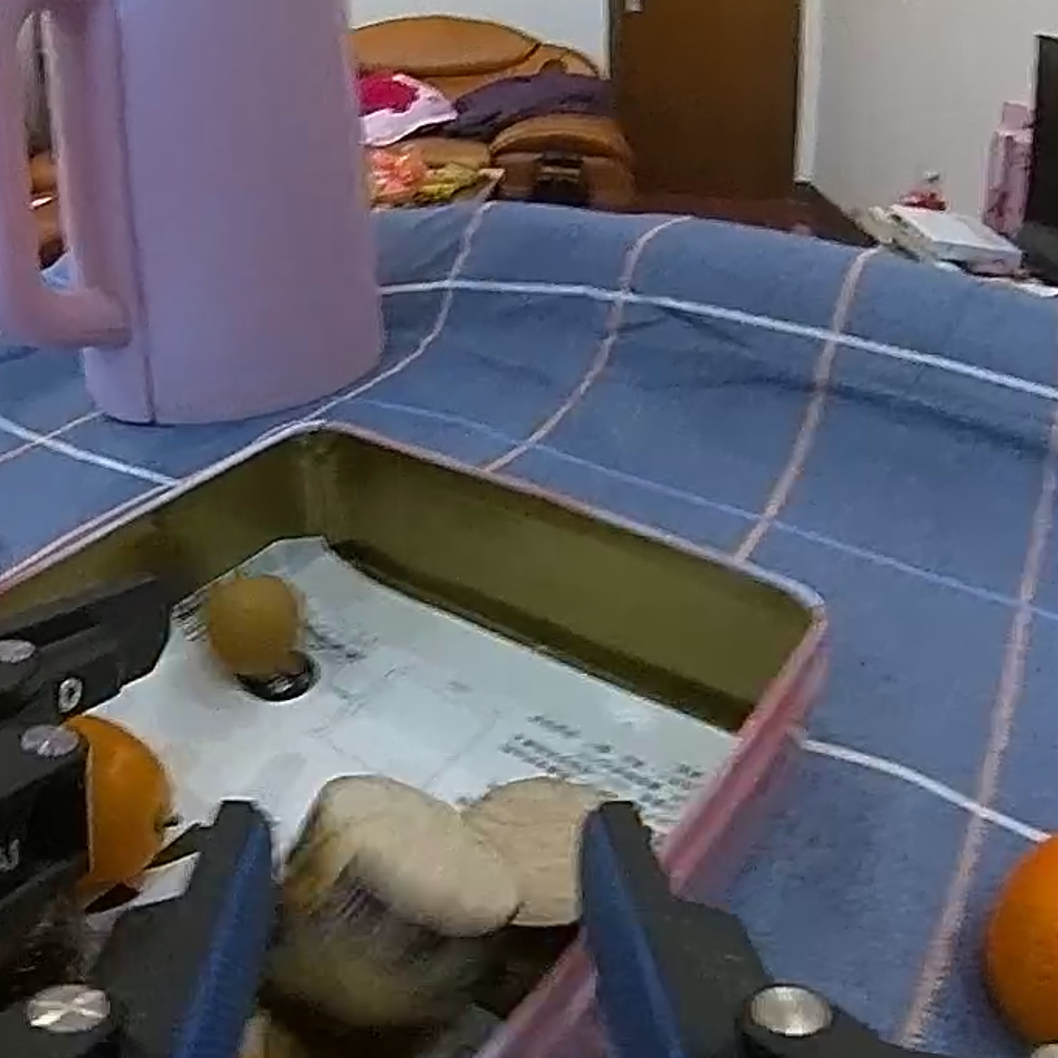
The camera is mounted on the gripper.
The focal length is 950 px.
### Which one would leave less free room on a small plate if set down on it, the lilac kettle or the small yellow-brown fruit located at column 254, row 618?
The lilac kettle.

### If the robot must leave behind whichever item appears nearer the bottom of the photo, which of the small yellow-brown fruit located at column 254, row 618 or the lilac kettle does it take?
The lilac kettle.

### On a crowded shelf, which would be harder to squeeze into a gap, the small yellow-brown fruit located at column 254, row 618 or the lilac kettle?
The lilac kettle.

